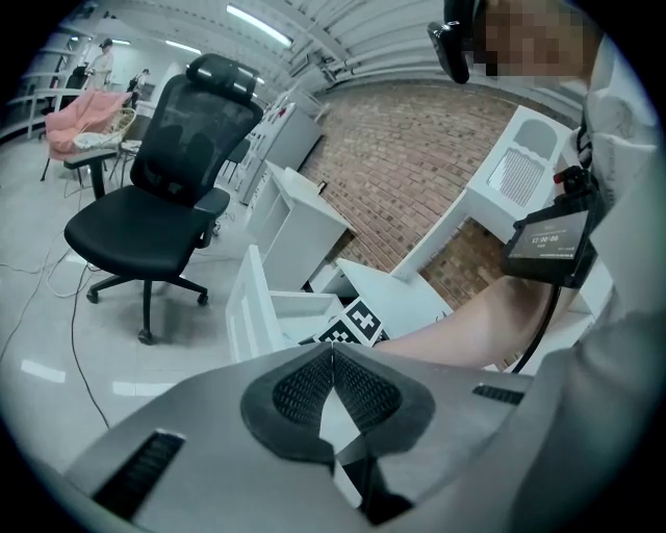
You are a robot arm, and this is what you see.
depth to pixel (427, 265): 33.4 in.
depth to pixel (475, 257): 26.3 in.
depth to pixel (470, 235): 27.2 in.
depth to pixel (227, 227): 56.5 in.
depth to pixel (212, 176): 21.7 in.
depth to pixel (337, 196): 58.2 in.
